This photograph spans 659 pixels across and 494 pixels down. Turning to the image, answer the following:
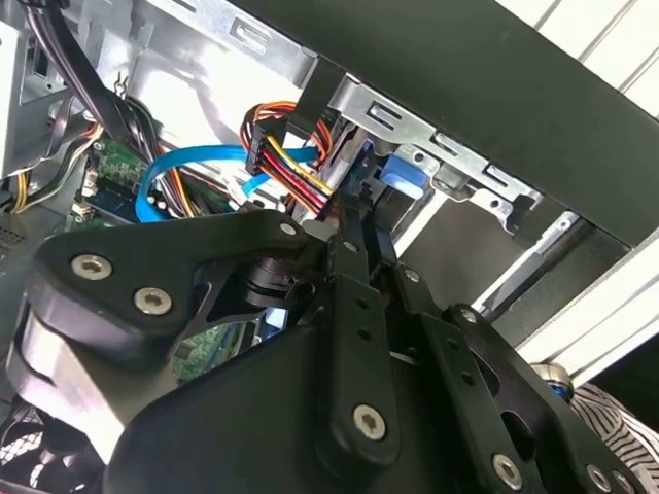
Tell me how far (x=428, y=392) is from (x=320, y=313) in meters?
0.028

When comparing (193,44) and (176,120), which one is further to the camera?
(176,120)

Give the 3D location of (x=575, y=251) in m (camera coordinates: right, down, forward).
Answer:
(0.091, 0.002, 0.149)

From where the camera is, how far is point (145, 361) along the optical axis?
68 mm

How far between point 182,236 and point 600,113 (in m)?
0.125

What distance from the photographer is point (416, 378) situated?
0.289 ft

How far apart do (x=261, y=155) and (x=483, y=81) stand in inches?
3.10

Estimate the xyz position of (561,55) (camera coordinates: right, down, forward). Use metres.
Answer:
(0.067, -0.054, 0.115)

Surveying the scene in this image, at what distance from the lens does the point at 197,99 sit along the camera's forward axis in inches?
11.74

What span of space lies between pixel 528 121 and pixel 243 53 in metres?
0.090

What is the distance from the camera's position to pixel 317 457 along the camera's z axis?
62 millimetres

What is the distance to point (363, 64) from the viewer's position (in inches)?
4.69

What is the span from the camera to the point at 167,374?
0.234 ft

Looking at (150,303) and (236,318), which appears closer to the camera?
(150,303)

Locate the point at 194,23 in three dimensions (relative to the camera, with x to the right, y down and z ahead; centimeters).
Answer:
(-3.9, -6.6, 11.9)

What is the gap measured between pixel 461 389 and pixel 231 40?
0.113 meters

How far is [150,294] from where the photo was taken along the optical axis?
7.1 cm

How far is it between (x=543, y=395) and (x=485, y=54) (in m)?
0.092

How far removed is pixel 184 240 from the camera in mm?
88

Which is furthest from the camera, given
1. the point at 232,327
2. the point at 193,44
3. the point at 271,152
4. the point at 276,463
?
the point at 232,327

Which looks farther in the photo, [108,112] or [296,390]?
[108,112]

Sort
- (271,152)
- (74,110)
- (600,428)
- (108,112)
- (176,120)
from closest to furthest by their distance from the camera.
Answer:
(271,152) → (108,112) → (74,110) → (176,120) → (600,428)

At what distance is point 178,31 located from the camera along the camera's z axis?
0.273 m
